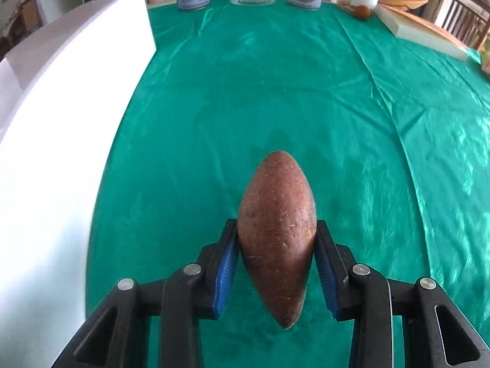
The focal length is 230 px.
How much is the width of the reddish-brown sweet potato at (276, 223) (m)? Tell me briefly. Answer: Side to side, the width of the reddish-brown sweet potato at (276, 223) is about 0.034 m.
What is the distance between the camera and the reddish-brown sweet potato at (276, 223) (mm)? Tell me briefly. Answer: The camera sees the reddish-brown sweet potato at (276, 223) at a depth of 95 mm.
